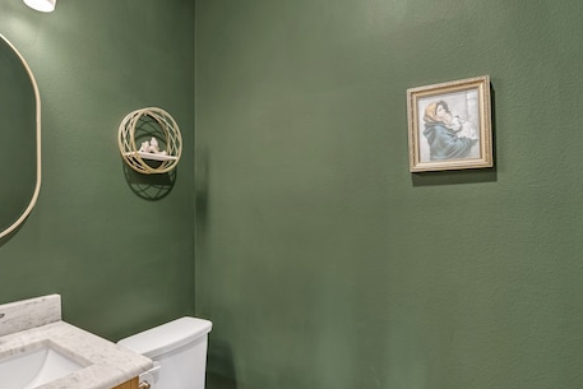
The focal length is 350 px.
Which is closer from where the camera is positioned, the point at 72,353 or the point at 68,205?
the point at 72,353

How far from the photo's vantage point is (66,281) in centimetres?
129

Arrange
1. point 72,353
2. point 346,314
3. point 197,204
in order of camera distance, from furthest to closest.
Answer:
point 197,204 > point 346,314 > point 72,353

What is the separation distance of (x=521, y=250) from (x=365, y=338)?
65cm

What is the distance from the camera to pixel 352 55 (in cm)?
153

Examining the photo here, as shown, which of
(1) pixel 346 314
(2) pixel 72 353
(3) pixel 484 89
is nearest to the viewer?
(2) pixel 72 353

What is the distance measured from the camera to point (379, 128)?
1472 millimetres

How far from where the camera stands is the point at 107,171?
4.76 feet

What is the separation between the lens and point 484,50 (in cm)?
132

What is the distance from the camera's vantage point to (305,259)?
162 cm

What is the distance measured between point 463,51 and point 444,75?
0.31 feet

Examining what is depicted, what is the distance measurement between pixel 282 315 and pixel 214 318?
419 mm

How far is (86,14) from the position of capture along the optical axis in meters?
1.40

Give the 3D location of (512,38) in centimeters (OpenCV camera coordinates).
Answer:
(72, -51, 128)

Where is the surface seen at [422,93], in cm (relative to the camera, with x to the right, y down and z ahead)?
(48, -37, 138)

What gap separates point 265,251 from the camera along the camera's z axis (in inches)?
67.3

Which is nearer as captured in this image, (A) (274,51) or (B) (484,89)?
(B) (484,89)

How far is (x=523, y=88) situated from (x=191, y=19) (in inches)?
63.3

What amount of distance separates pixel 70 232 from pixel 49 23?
2.67ft

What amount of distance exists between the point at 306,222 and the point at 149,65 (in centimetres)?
108

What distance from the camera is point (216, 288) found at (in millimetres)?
1833

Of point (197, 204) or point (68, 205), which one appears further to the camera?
point (197, 204)

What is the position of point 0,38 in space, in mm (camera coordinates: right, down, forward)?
(-1011, -540, 1127)
